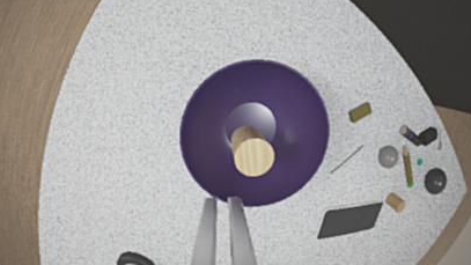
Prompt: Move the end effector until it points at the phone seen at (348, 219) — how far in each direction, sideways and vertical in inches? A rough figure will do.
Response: 10 right, 8 down

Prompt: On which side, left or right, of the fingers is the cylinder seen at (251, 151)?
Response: right

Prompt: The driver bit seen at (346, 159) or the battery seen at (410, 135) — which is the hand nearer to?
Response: driver bit

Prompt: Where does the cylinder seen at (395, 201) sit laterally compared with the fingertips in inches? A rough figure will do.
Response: 14 right

